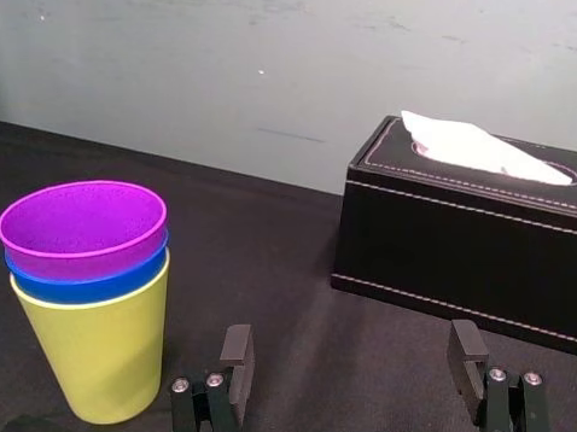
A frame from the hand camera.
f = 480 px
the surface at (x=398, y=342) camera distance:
29.6 cm
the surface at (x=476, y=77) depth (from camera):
61.2 cm
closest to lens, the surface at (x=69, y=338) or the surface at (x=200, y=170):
The surface at (x=69, y=338)
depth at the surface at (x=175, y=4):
72.8 cm
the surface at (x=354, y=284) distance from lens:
33.1 cm
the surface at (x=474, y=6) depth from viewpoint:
57.8 cm
